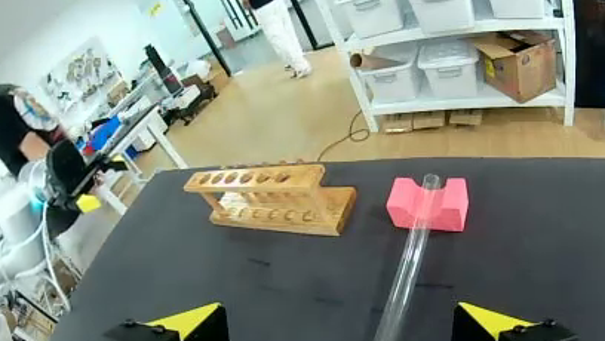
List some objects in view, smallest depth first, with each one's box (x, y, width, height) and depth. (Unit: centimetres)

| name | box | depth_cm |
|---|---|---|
| pink foam block | [387, 178, 82, 53] | 29.5 |
| wooden test tube rack | [184, 165, 172, 71] | 42.2 |
| cardboard box | [472, 31, 84, 71] | 116.2 |
| white plastic bin | [417, 39, 62, 59] | 135.4 |
| white metal shelf | [371, 79, 195, 37] | 141.9 |
| white plastic bin | [359, 44, 62, 58] | 156.2 |
| cardboard box | [449, 108, 34, 18] | 159.1 |
| cardboard box | [412, 111, 34, 19] | 169.2 |
| cardboard box | [381, 114, 31, 19] | 180.0 |

